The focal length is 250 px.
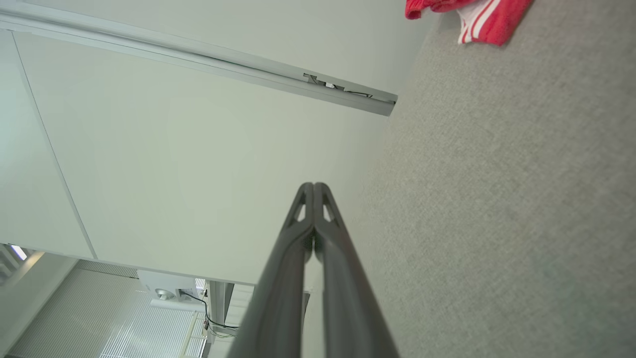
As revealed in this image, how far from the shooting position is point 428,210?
8.75 inches

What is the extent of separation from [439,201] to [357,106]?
514 mm

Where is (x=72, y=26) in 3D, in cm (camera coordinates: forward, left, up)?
(56.9, 60.2, 36.5)

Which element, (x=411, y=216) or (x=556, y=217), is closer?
(x=556, y=217)

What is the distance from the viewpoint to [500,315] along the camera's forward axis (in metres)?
0.139

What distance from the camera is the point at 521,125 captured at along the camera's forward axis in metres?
0.151

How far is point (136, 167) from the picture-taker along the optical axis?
79.8 cm

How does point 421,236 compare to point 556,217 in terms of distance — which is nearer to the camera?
point 556,217

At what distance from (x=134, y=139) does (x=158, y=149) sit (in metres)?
0.073

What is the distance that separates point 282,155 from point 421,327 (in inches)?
24.75

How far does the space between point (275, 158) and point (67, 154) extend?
27.17 inches

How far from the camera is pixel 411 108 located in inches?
12.31

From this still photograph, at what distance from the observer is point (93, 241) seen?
1019 millimetres

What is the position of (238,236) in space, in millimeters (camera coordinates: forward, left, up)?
(990, 317, -256)

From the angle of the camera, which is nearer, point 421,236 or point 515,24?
point 515,24

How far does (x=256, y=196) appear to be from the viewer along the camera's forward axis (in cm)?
86.5

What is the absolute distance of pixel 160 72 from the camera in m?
0.627

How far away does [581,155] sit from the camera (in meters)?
0.115

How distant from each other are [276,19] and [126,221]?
936 millimetres

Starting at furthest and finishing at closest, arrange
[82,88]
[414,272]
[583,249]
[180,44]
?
[82,88] → [180,44] → [414,272] → [583,249]

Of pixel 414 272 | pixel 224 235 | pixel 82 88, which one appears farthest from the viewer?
pixel 224 235

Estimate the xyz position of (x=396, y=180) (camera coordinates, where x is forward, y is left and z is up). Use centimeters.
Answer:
(29.9, -10.0, -0.8)
